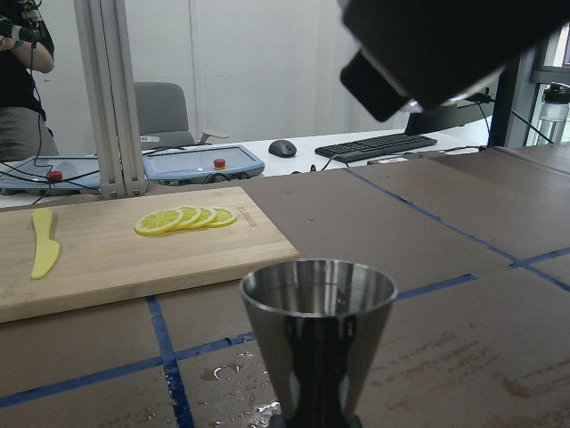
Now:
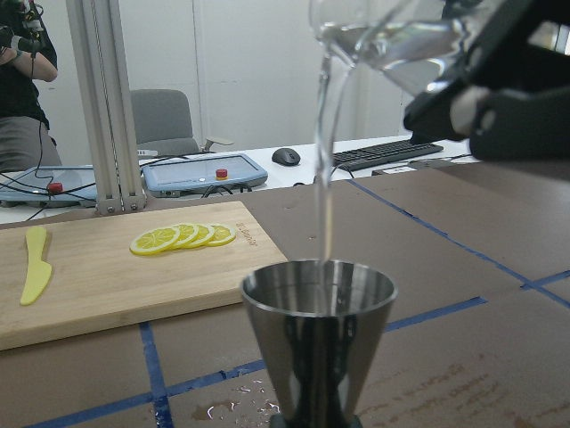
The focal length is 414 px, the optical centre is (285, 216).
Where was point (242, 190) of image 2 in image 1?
[241, 178]
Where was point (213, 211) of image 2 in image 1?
[214, 196]
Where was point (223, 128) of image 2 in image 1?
[218, 122]
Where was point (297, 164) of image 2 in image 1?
[293, 155]
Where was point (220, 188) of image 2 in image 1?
[219, 176]
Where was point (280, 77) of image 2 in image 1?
[276, 71]
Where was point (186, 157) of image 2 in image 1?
[184, 148]
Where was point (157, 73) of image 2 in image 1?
[152, 66]
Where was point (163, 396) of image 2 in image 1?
[172, 360]
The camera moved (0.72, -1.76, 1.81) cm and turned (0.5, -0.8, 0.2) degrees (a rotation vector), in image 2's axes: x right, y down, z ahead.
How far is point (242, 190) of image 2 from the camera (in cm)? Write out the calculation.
Match in image 1: (241, 178)
Lens distortion: small
With the camera's turn undone = (241, 178) rotated by (-0.5, 0.8, -0.2) degrees = (247, 182)
Parallax in y = 182 - 190 = -8 px, too small to triangulate
Estimated depth ≈ 101.3 cm
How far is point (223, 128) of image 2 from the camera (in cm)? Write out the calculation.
Match in image 1: (218, 122)
Lens distortion: small
With the camera's turn undone = (218, 122) rotated by (-0.5, 0.8, -0.2) degrees = (224, 126)
Parallax in y = 126 - 128 = -2 px, too small to triangulate
Estimated depth ≈ 261.6 cm
